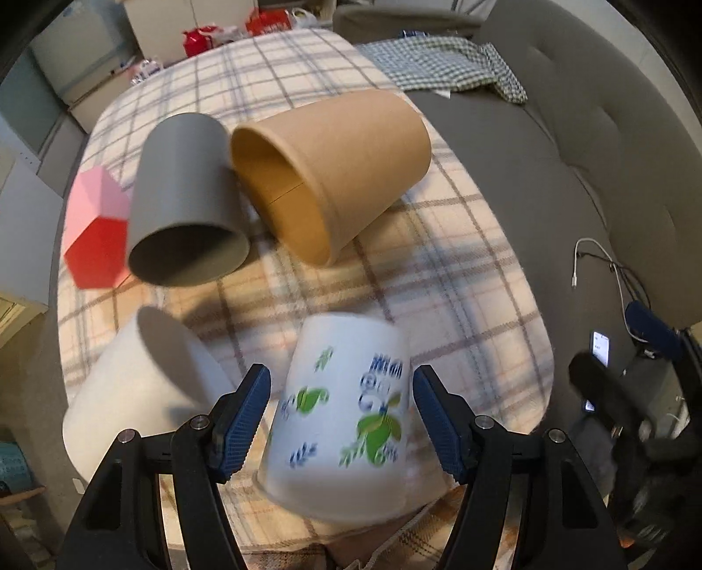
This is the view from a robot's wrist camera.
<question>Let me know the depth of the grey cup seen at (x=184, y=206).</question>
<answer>Estimated at 103 mm.</answer>
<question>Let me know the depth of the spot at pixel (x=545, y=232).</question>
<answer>Estimated at 422 mm.</answer>
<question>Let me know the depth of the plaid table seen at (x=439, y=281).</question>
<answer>Estimated at 169 mm.</answer>
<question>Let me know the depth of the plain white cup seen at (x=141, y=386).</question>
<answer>Estimated at 80 mm.</answer>
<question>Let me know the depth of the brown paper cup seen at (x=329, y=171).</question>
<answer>Estimated at 97 mm.</answer>
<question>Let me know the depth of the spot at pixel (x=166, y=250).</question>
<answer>Estimated at 144 mm.</answer>
